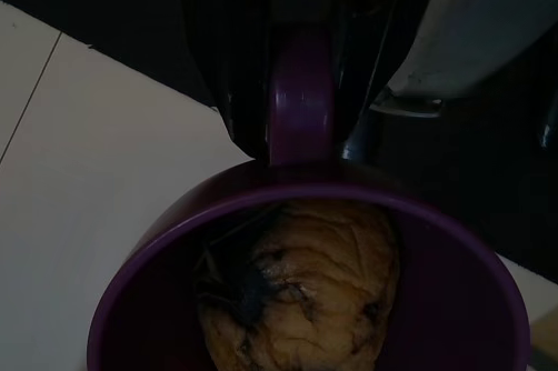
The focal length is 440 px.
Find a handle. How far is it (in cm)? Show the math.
Pixel: (301, 94)
Endpoints: (300, 28), (300, 162)
Size in the image = 162 - 28 = 134 px
Real size ≈ 2.4 cm
Distance = focal length * real size / size in the image = 440 * 2.4 / 134 = 7.9 cm
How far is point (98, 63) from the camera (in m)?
0.702
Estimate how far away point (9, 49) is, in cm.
72.5
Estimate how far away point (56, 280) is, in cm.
72.5
